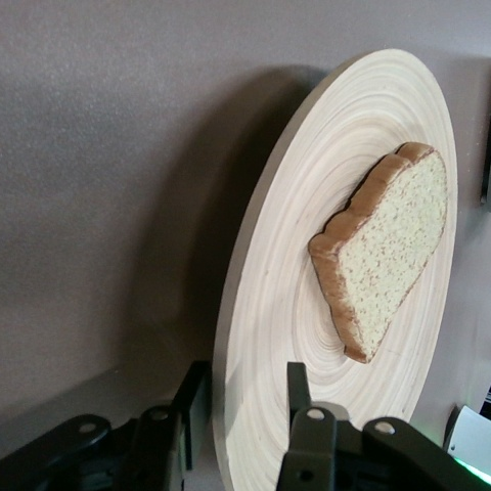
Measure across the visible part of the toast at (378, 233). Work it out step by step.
Real size ≈ 13.4 cm
Opposite edges: (331, 316), (429, 146)
Size in pixels = √((429 − 331)² + (316 − 146)²) = 196 px
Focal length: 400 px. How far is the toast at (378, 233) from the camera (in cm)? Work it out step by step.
Distance from the camera = focal length × real size ÷ size in pixels = 400 × 13.4 ÷ 196 = 27.3 cm
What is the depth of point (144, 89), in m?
0.147
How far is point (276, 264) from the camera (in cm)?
18.9
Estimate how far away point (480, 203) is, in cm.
66.5
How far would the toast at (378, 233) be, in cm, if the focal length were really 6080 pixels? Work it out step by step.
Distance from the camera = focal length × real size ÷ size in pixels = 6080 × 13.4 ÷ 196 = 415.7 cm
